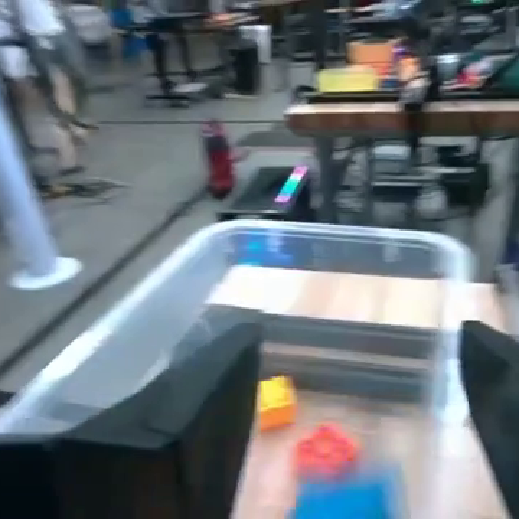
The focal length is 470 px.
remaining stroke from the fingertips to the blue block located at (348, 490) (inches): 5.6
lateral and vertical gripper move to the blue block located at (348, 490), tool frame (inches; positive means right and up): (0.3, -7.6)
